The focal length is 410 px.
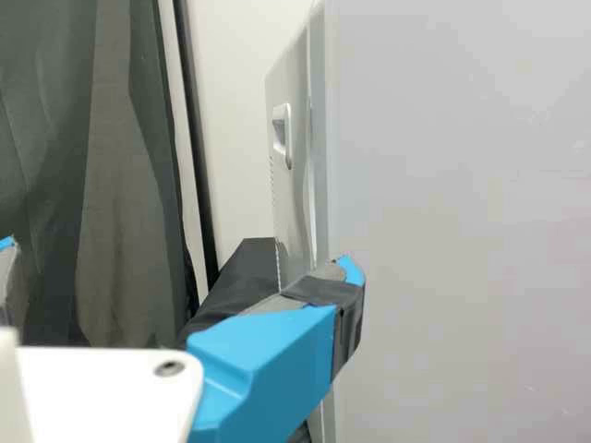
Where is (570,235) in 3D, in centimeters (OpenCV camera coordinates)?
(13.9, 0.6, 21.0)

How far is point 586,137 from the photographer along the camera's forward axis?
0.201 metres

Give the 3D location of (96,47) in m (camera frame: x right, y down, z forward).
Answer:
(-0.365, -0.326, 0.777)

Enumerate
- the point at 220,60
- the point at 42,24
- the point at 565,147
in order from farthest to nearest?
the point at 220,60
the point at 42,24
the point at 565,147

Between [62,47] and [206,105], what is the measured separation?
14.42 inches

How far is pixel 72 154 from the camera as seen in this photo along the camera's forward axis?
2.526ft

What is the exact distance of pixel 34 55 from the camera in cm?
71.8

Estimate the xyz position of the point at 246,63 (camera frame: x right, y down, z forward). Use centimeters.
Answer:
(-11.4, -38.5, 100.0)

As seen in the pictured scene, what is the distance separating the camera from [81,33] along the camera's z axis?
29.54 inches

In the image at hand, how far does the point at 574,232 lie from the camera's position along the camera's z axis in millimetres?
210

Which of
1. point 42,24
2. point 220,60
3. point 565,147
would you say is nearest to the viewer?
point 565,147

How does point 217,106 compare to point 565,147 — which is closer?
point 565,147

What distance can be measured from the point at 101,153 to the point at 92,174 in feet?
0.147

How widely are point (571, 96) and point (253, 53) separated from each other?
2.931 ft

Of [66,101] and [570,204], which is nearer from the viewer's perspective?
[570,204]

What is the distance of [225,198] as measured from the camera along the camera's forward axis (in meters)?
1.097

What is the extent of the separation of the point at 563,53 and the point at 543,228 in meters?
0.083

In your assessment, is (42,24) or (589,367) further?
(42,24)

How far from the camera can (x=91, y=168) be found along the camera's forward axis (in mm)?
797

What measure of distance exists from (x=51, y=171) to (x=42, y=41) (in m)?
0.221

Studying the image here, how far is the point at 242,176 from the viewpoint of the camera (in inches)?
42.16

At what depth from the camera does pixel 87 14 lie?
75.5 cm

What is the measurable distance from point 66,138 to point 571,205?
789 mm
